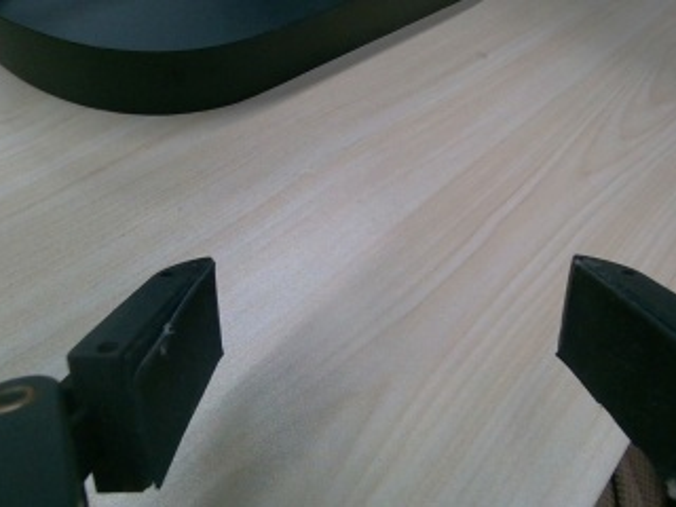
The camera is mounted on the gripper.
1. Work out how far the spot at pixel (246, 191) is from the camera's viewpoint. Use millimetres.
Around 171 mm.
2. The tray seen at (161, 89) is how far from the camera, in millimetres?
I'd say 168 mm.
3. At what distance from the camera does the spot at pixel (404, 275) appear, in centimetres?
I'd estimate 16.5 cm.
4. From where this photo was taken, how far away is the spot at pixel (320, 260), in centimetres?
That's 16.2 cm.
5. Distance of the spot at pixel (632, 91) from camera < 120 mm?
no
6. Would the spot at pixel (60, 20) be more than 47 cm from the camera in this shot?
no
